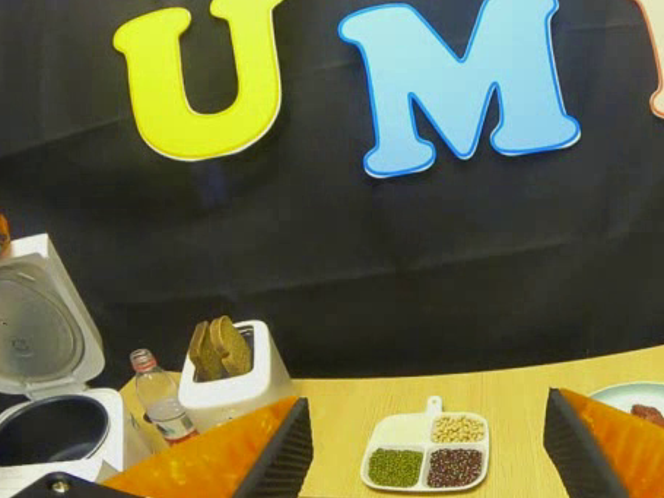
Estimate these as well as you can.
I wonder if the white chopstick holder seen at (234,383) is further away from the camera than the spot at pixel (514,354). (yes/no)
no
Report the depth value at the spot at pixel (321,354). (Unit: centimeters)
It's roughly 84.8 cm from the lens.
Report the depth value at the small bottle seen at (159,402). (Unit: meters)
It's about 0.555 m away.
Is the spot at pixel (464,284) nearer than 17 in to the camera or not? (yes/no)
no
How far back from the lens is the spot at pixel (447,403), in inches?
Around 25.6 in.
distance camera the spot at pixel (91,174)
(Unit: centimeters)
Its depth is about 83.9 cm.
